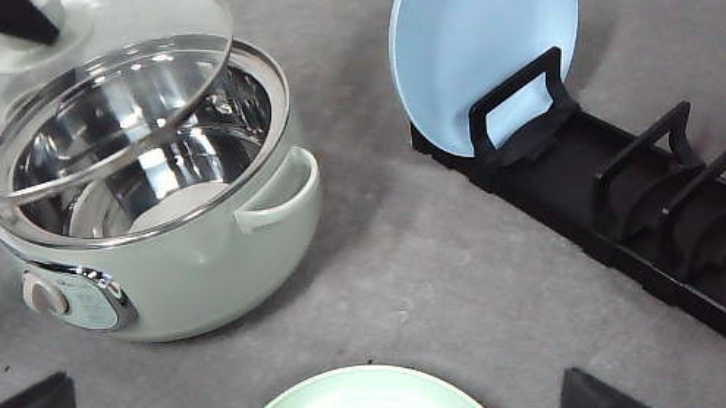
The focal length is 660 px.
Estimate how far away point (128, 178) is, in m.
0.581
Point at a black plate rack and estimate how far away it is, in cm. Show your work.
Pixel: (629, 198)
Edges: (589, 255), (683, 102)
Size in the image = √((683 − 589)² + (255 − 102)²) = 180 px
Actual size ≈ 13.0 cm
Depth = focal length × actual size / size in the image = 660 × 13.0 / 180 = 47.7 cm
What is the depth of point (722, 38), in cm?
64.1
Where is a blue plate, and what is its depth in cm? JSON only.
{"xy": [486, 0], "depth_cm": 56.1}
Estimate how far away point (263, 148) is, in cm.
46.3
